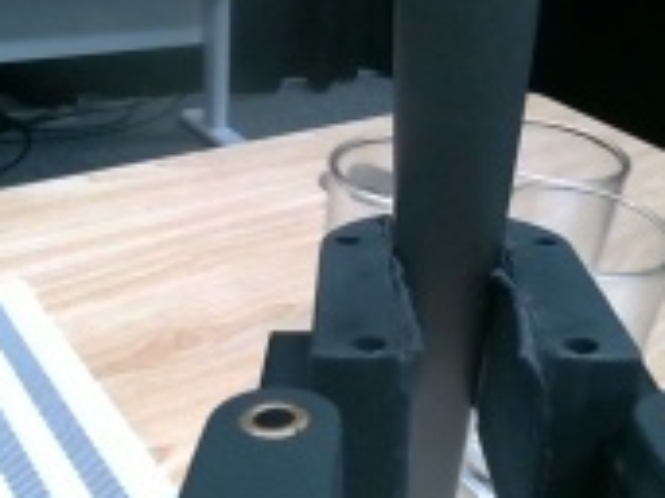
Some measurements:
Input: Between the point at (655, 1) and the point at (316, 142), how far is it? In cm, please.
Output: Approximately 108.1 centimetres
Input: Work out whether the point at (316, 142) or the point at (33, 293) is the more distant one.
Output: The point at (316, 142)
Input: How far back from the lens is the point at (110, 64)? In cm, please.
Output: Approximately 220.5 centimetres
